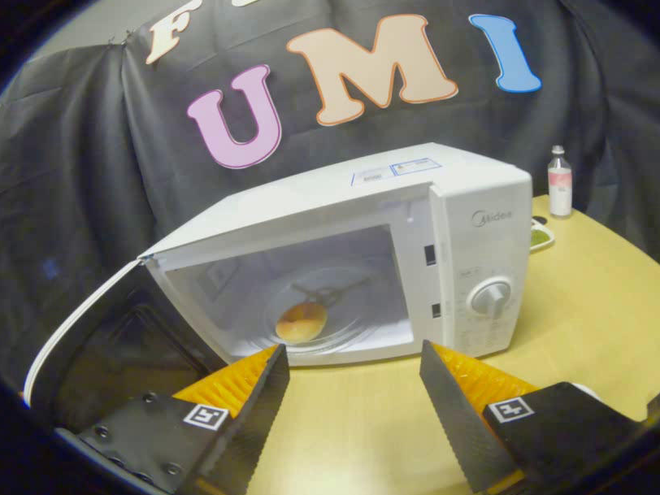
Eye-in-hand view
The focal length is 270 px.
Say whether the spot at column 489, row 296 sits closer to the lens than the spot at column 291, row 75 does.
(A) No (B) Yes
(B)
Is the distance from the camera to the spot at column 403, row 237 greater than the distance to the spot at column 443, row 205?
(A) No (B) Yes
(B)
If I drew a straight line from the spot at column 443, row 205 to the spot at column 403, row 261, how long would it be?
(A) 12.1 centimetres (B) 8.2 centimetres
(B)
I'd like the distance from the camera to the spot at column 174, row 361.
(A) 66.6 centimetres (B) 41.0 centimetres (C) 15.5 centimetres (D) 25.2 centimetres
(D)
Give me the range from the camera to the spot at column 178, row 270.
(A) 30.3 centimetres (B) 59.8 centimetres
(A)
